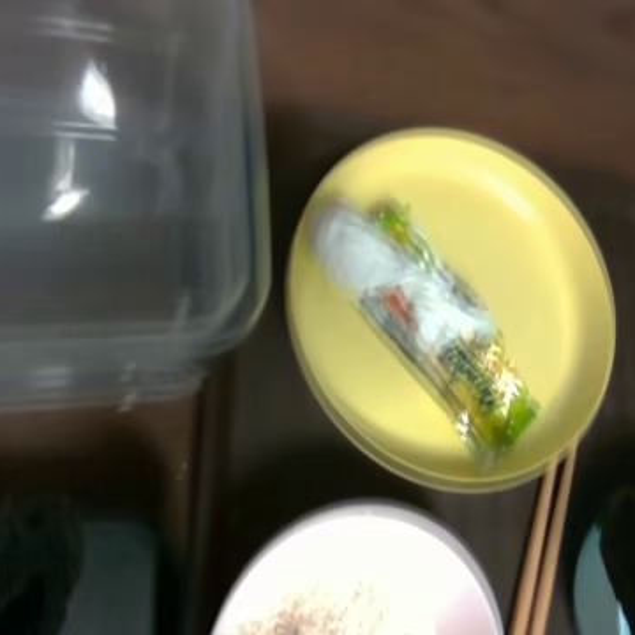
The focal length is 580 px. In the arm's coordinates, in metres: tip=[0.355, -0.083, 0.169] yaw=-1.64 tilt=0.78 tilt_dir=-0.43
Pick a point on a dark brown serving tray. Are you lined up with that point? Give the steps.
Dark brown serving tray: at (281, 466)
Spot straight below the gripper: (209, 488)
Gap right in the picture: about 0.031 m
Gap up in the picture: about 0.010 m
Picture right, in the arm's axes = (cos(yaw), sin(yaw)) = (cos(-1.64), sin(-1.64)) = (-0.069, -0.998)
Picture up, in the arm's axes = (-sin(yaw), cos(yaw)) = (0.998, -0.069)
Move = gap right * picture right + gap up * picture up = 0.031 * (-0.069, -0.998) + 0.010 * (0.998, -0.069) = (0.008, -0.032) m
New position = tip + move = (0.355, -0.083) + (0.008, -0.032) = (0.363, -0.115) m
Distance to move = sqrt(0.008^2 + (-0.032)^2) = 0.033 m
Lined up (within 0.02 m)? 0.033 >= 0.02, so no
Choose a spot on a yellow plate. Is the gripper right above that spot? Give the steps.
Yellow plate: at (500, 221)
Spot straight below the gripper: (209, 488)
Gap right in the picture: about 0.152 m
Gap up in the picture: about 0.147 m
Picture right, in the arm's axes = (cos(yaw), sin(yaw)) = (cos(-1.64), sin(-1.64)) = (-0.069, -0.998)
Picture up, in the arm's axes = (-sin(yaw), cos(yaw)) = (0.998, -0.069)
Move = gap right * picture right + gap up * picture up = 0.152 * (-0.069, -0.998) + 0.147 * (0.998, -0.069) = (0.136, -0.162) m
New position = tip + move = (0.355, -0.083) + (0.136, -0.162) = (0.491, -0.245) m
Distance to move = sqrt(0.136^2 + (-0.162)^2) = 0.212 m
Lined up (within 0.02 m)? 0.212 >= 0.02, so no
